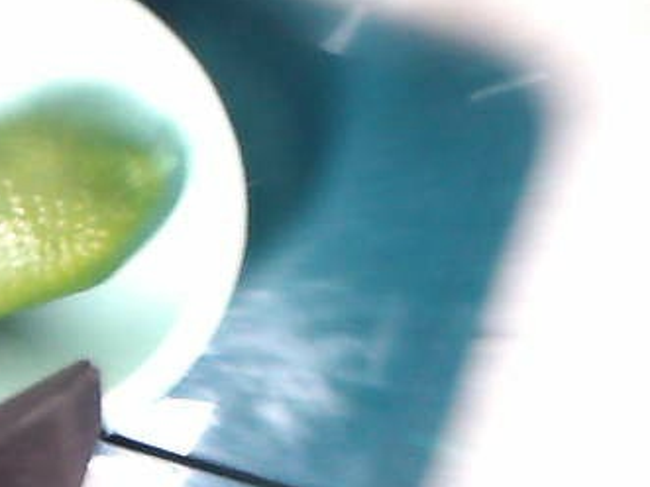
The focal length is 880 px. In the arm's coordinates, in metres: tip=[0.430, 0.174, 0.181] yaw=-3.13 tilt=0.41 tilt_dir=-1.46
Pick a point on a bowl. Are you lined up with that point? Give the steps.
Bowl: at (195, 118)
Going straight down, the gripper lands at: (443, 288)
Gap right in the image: about -0.069 m
Gap up in the image: about 0.049 m
Image right, in the arm's axes = (cos(yaw), sin(yaw)) = (cos(-3.13), sin(-3.13)) = (-1.000, -0.012)
Image up, in the arm's axes = (-sin(yaw), cos(yaw)) = (0.012, -1.000)
Move = gap right * image right + gap up * image up = -0.069 * (-1.000, -0.012) + 0.049 * (0.012, -1.000) = (0.070, -0.048) m
Goal = tip + move = (0.430, 0.174) + (0.070, -0.048) = (0.500, 0.126) m
Distance to move = sqrt(0.070^2 + (-0.048)^2) = 0.085 m
Lined up (within 0.02 m)? 0.085 >= 0.02, so no
